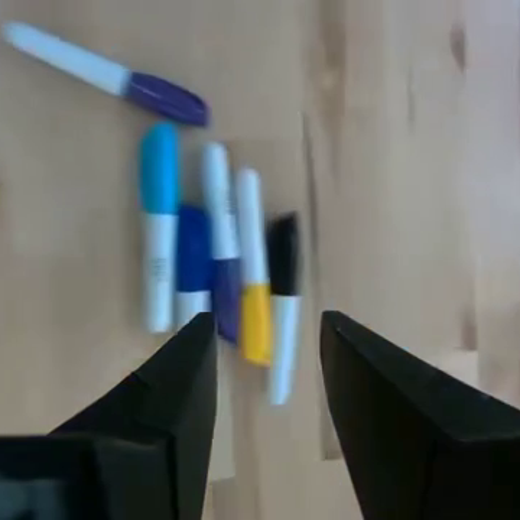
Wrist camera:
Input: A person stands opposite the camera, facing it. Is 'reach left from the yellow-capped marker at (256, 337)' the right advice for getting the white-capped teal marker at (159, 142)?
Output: no
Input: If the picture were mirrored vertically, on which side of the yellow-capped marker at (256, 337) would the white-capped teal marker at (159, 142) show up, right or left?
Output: left
